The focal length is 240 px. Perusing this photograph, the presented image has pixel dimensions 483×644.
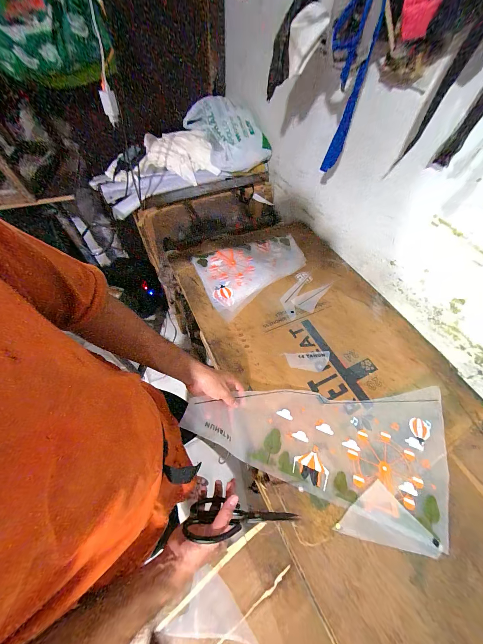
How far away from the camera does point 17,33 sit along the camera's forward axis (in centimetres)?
57.2

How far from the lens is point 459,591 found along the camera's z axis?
0.44 m

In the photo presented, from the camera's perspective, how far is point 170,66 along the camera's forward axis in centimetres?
98.3

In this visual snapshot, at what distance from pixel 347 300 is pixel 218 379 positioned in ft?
1.78

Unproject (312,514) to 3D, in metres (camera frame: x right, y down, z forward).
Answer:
(0.137, 0.375, 0.466)

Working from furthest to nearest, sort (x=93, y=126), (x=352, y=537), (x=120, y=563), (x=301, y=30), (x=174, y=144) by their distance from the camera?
(x=174, y=144)
(x=93, y=126)
(x=301, y=30)
(x=352, y=537)
(x=120, y=563)

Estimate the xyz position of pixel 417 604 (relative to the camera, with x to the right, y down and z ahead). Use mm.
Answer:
(306, 492, 417)

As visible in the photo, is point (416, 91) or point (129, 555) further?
point (416, 91)

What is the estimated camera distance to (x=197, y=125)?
3.549ft

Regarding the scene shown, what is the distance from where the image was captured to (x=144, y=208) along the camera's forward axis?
3.197 feet

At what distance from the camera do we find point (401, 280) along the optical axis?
29.97 inches

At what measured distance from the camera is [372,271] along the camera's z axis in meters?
0.84

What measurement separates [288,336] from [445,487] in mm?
470

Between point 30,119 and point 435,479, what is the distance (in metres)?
1.58

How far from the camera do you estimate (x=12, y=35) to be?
1.867 ft

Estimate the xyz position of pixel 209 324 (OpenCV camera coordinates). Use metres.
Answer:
(-0.094, 0.007, 0.706)

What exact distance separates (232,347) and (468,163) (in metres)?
0.68

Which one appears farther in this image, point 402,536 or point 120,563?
point 402,536

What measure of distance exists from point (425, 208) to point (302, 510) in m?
0.77

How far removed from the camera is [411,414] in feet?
1.95

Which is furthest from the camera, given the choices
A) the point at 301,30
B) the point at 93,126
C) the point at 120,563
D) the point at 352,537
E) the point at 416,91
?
the point at 93,126

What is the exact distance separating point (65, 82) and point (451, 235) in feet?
3.69
